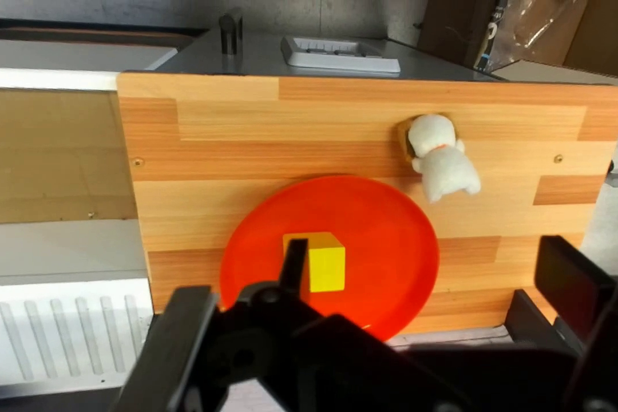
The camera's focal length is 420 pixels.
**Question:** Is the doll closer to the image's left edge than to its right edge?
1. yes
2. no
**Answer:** 2

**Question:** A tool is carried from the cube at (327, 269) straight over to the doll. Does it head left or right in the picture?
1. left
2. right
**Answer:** 2

